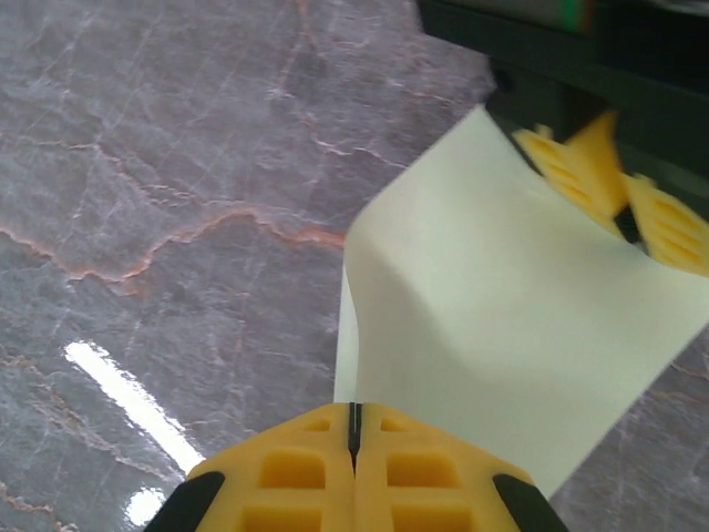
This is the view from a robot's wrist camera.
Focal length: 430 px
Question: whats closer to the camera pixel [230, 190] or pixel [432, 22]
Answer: Pixel [432, 22], by the look of it.

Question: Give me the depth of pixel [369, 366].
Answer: Looks like 12.7 cm.

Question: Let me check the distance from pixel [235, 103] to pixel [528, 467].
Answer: It comes to 14.4 cm.

